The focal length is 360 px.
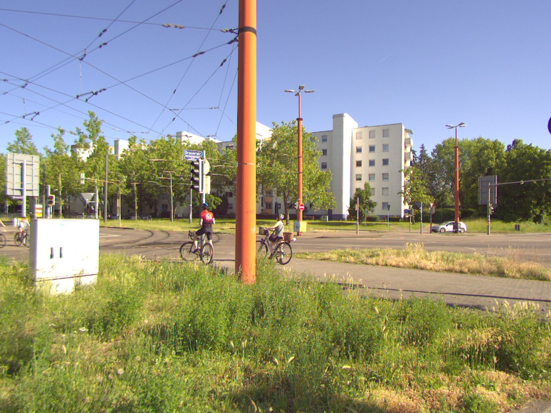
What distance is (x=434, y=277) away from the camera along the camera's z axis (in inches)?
351

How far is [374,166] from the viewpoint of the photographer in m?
72.3

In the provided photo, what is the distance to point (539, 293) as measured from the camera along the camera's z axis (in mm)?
7206

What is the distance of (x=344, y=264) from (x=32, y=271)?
26.7 ft

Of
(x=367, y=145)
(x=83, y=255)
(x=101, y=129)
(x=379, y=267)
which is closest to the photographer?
(x=83, y=255)

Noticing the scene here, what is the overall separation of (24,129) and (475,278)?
64893 mm

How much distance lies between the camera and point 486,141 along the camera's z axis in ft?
252

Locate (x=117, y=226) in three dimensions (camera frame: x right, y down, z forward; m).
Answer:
(-17.16, 2.08, 38.31)

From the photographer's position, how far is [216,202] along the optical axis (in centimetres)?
7647

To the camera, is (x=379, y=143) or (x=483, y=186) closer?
(x=483, y=186)

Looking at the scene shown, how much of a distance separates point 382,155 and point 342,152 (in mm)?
7935

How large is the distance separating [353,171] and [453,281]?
67365 mm

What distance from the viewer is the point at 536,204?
199ft

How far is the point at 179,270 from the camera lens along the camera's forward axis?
7683 mm

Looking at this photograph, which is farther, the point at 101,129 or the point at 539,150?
the point at 539,150

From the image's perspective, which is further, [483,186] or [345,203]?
[345,203]

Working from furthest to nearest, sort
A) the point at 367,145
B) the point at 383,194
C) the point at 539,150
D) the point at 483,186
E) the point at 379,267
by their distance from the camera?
1. the point at 367,145
2. the point at 383,194
3. the point at 539,150
4. the point at 483,186
5. the point at 379,267

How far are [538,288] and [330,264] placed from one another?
5.13 metres

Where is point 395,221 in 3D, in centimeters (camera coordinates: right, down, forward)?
(1980, 231, 5989)

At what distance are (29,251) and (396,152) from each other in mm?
70738

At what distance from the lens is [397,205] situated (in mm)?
70119

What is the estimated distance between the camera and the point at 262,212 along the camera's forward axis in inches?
3057

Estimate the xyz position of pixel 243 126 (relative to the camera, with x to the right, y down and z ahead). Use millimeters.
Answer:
(-682, -1623, 7608)
